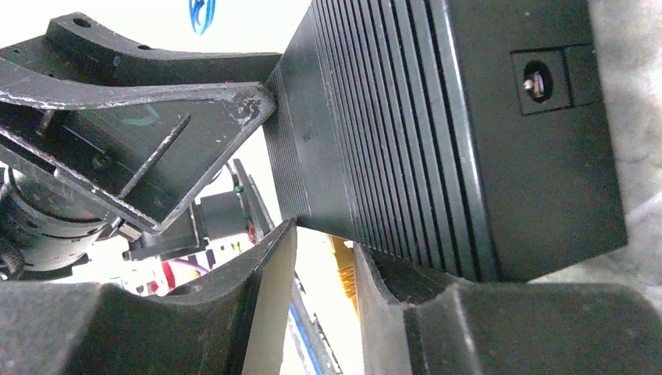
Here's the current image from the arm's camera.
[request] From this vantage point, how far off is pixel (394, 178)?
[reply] About 6.9 cm
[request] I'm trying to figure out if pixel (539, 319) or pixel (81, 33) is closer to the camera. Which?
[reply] Pixel (539, 319)
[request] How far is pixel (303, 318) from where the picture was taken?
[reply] About 32.6 cm
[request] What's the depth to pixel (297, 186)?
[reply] About 13.8 cm
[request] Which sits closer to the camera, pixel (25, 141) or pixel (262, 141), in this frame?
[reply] Pixel (25, 141)
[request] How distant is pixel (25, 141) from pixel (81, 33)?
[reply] About 6.7 cm
